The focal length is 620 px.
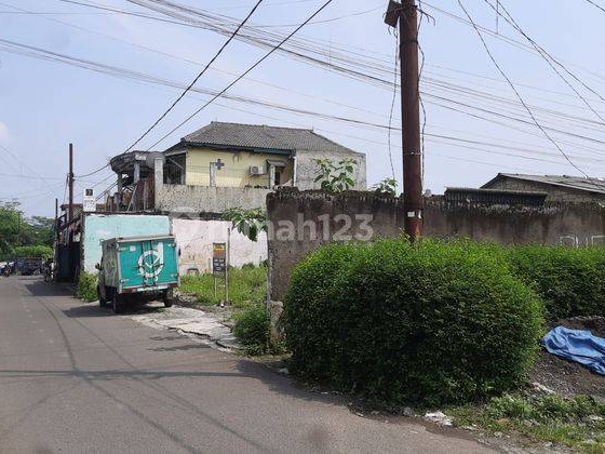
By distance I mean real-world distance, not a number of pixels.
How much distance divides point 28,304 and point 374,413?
70.1 feet

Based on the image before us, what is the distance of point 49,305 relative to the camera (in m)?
24.1

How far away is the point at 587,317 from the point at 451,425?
16.6ft

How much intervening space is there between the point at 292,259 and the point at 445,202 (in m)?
3.99

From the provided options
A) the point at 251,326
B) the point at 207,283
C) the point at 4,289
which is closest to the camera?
the point at 251,326

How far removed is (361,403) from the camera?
25.2 ft

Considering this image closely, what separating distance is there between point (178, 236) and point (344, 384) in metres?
24.3

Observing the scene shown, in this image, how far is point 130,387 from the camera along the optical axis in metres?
8.56

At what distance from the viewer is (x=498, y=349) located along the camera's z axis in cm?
748

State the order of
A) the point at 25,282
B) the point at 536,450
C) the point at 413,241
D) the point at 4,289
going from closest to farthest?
the point at 536,450
the point at 413,241
the point at 4,289
the point at 25,282

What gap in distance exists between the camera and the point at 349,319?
821 centimetres

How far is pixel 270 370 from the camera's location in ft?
32.2

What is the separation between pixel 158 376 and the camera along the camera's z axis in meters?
9.31

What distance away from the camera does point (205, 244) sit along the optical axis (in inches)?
1275

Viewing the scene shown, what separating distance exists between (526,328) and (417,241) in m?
1.84

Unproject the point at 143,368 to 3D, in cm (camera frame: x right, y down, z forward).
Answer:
(-260, 230, 1007)

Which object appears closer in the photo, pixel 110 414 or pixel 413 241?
pixel 110 414

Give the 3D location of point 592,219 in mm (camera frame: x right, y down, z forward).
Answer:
(7188, -176, 15882)

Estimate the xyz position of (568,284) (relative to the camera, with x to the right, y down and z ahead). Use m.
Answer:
(4.61, 1.00, 11.08)

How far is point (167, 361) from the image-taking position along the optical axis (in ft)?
34.8

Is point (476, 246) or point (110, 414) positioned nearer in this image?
point (110, 414)

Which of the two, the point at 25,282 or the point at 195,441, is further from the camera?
the point at 25,282

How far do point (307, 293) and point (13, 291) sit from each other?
2991cm
